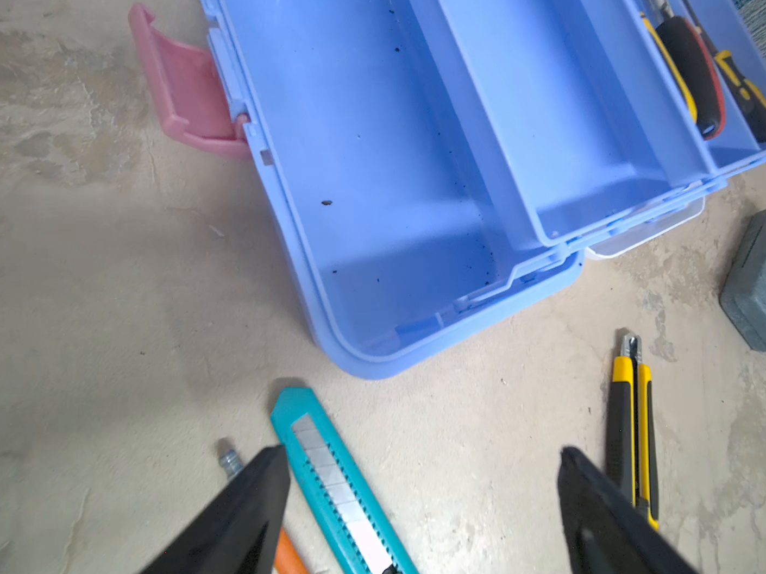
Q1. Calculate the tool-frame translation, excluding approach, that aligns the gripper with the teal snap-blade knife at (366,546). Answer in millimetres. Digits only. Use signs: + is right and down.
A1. -25, 115

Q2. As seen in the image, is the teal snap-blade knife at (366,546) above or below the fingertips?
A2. below

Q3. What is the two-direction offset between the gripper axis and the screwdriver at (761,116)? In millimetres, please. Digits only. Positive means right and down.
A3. 211, -62

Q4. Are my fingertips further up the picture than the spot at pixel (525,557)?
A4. yes

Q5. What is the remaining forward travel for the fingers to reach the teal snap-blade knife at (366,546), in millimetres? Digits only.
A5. 42

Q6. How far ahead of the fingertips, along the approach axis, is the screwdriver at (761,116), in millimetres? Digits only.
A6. 170

